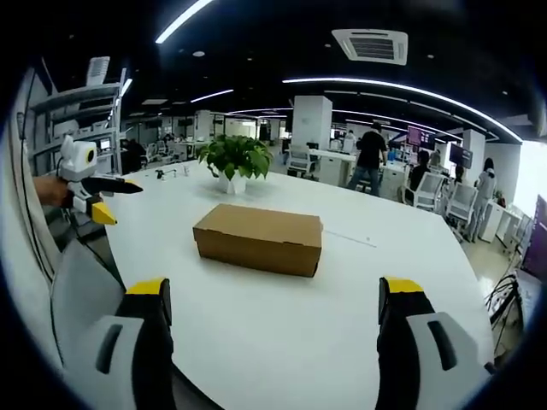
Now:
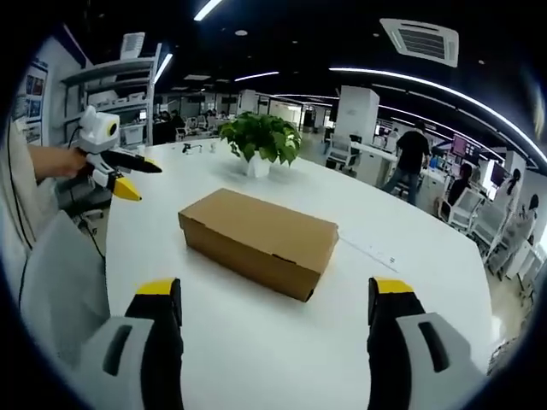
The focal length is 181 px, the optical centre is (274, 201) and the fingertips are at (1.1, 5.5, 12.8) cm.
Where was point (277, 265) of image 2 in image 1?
[286, 251]
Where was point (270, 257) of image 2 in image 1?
[281, 245]
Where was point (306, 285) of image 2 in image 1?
[312, 261]
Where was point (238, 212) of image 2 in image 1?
[244, 219]
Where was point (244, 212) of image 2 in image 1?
[247, 219]
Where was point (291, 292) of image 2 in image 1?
[299, 271]
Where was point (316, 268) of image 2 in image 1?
[317, 245]
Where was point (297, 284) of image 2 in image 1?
[305, 262]
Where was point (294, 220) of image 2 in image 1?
[288, 218]
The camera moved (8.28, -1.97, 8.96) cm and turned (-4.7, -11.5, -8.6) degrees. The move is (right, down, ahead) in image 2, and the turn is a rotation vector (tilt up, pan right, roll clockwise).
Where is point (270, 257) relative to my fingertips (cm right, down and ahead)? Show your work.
In image 1: (281, 245)
Lens distortion: small
Without the rotation = (281, 245) rotated by (4.7, 11.5, 8.6) degrees = (312, 234)
Disparity in x = 312 - 270 = 42 px
Pixels from centre = 312 - 274 = 38 px
Depth = (focal length * move right - pixels from centre * move ahead) / disparity = (181 * 8.28 - 38 * 8.96) / 42 = (1498.68 - 340.48) / 42 = 1158.2 / 42 = 27.6 cm
Right of the camera ~ -0.6 cm
Down from the camera ~ 8.9 cm
Offset = (right, down, depth) - fingertips = (-0.6, 8.9, 27.6) - (1.1, 5.5, 12.8) = (-1.7, 3.4, 14.8) cm
Between the fingers? no
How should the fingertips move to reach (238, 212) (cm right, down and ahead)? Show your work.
In image 1: (244, 219)
Lens distortion: small
Without the rotation = (244, 219) rotated by (4.7, 11.5, 8.6) degrees = (279, 202)
Disparity in x = 279 - 238 = 41 px
Pixels from centre = 279 - 274 = 5 px
Depth = (focal length * move right - pixels from centre * move ahead) / disparity = (181 * 8.28 - 5 * 8.96) / 41 = (1498.68 - 44.8) / 41 = 1453.88 / 41 = 35.5 cm
Right of the camera = (x - centre x) * depth / focal length = (238 - 274) * 35.5 / 181 = -7.1 cm
Down from the camera = (y - centre y) * depth / focal length = (212 - 201) * 35.5 / 181 = 2.2 cm
Offset = (right, down, depth) - fingertips = (-7.1, 2.2, 35.5) - (1.1, 5.5, 12.8) = (-8.2, -3.3, 22.7) cm
Between the fingers? no
